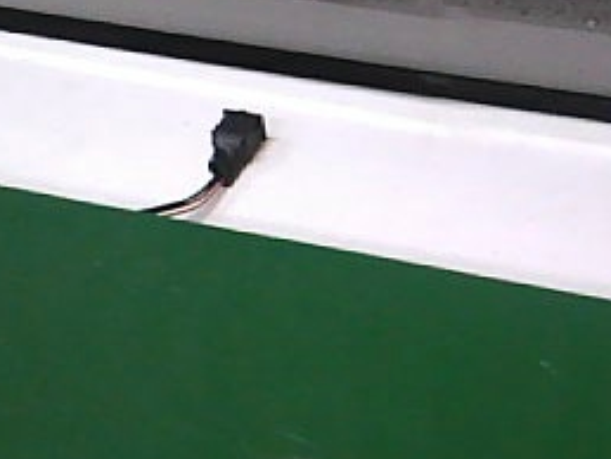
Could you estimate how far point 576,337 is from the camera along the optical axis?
37.2 centimetres

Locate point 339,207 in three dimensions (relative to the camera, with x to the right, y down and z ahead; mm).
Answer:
(16, -10, 533)

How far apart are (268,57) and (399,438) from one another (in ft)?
1.011

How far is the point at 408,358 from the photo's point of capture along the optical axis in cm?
37.4

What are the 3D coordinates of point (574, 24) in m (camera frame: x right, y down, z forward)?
(0.118, -0.089, 0.518)

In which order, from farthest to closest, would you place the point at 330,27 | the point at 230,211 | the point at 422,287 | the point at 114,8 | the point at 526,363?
the point at 114,8 > the point at 330,27 > the point at 230,211 > the point at 422,287 > the point at 526,363

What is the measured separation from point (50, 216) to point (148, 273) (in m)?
0.053

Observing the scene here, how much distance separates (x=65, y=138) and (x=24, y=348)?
21.5cm

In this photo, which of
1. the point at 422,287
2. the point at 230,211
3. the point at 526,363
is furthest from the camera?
the point at 230,211

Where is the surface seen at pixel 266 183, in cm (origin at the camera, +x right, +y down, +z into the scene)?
(-1.8, -2.1, 55.0)

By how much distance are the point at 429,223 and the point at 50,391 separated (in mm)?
202

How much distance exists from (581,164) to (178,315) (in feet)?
0.736

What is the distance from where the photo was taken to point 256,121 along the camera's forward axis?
561 millimetres

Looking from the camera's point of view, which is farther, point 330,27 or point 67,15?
point 67,15

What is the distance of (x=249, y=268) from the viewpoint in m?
0.412

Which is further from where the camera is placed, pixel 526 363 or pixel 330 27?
pixel 330 27

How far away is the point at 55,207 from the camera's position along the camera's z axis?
44.8cm

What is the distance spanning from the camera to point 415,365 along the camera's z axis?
1.220 feet

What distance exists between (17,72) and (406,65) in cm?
21.0

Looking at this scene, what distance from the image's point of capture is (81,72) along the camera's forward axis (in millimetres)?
631

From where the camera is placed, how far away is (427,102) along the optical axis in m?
0.580

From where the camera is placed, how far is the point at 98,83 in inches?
24.52

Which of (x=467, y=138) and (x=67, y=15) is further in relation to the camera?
(x=67, y=15)
